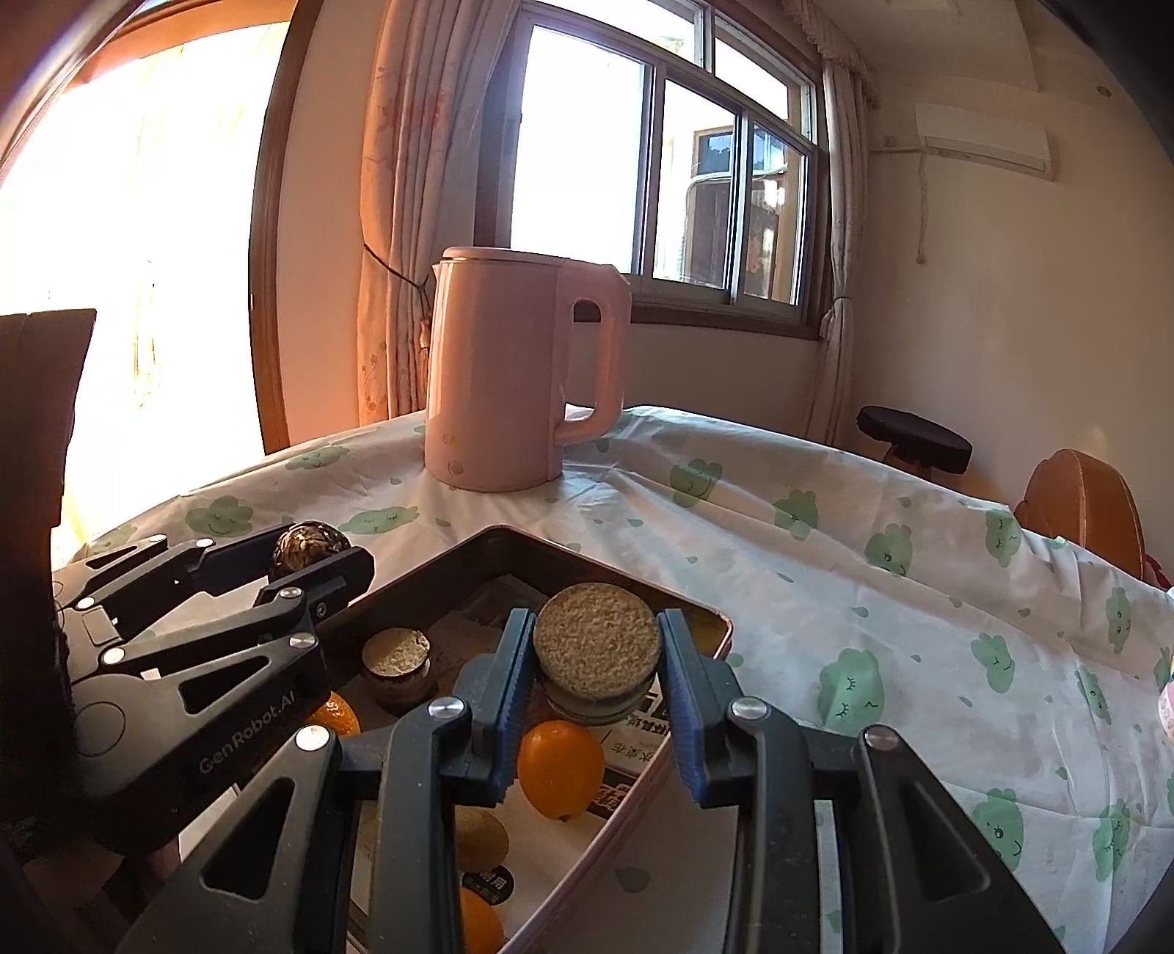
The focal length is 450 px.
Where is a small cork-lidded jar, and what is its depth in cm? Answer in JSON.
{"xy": [397, 665], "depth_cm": 17.6}
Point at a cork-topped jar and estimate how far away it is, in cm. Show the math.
Location: (596, 646)
Edges: (538, 660), (659, 646)
Size in pixels = √((659 - 538)² + (660 - 646)²) = 122 px
Real size ≈ 2.9 cm
Distance from the camera = focal length · real size / size in pixels = 450 · 2.9 / 122 = 10.7 cm
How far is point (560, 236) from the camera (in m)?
1.169
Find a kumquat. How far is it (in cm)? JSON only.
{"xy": [562, 767], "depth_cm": 14.3}
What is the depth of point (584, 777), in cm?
14.4
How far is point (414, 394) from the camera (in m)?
0.913
